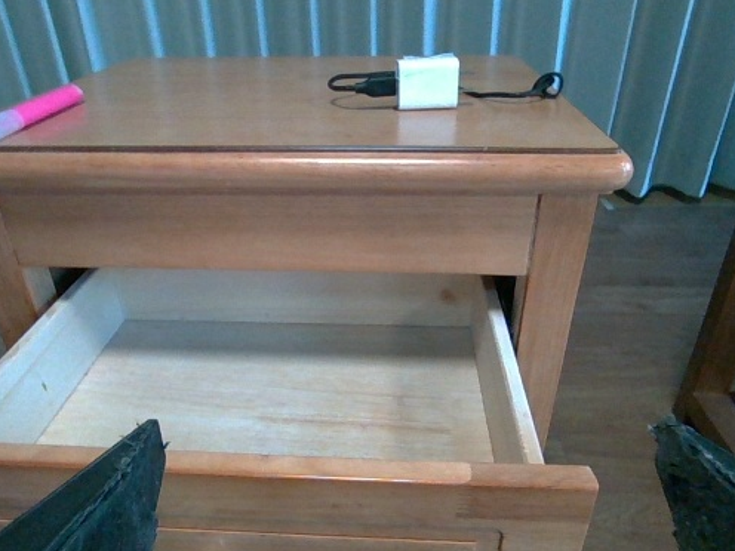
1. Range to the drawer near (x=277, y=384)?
Close to 46.9 cm.
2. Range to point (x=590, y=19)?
Close to 147.1 cm.
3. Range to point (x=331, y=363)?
Close to 49.2 cm.
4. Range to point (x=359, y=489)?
Close to 25.1 cm.
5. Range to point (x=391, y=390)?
Close to 46.3 cm.
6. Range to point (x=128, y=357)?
Close to 50.0 cm.
